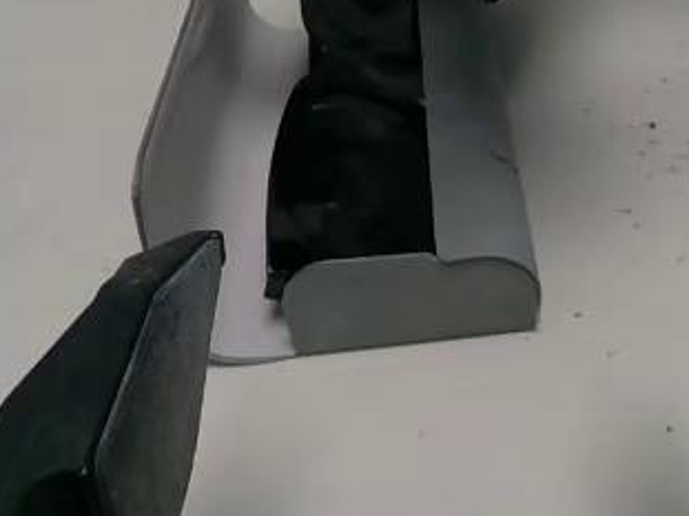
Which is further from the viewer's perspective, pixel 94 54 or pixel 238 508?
pixel 94 54

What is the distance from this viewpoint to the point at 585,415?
17.8 centimetres

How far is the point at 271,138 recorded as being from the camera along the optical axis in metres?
0.268

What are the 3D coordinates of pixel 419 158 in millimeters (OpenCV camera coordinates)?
(18, -24, 206)

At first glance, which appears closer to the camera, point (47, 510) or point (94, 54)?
point (47, 510)

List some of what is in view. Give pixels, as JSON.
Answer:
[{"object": "open grey glasses case", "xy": [437, 189]}]

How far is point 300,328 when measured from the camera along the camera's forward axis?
19.8 cm

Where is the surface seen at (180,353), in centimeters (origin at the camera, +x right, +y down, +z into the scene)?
(-1.9, 1.1, 10.6)

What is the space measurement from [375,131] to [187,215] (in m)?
0.050

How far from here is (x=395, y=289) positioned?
18.9 cm

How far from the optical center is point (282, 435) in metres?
0.191

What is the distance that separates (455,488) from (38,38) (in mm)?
262

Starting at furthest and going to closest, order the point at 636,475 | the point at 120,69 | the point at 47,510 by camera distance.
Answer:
the point at 120,69, the point at 636,475, the point at 47,510

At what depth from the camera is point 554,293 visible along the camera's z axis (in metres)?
0.201

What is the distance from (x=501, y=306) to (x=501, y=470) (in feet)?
0.117

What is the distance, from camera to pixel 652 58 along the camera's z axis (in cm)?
25.6

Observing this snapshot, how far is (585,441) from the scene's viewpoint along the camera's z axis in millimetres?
174

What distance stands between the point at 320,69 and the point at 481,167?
6.0 centimetres
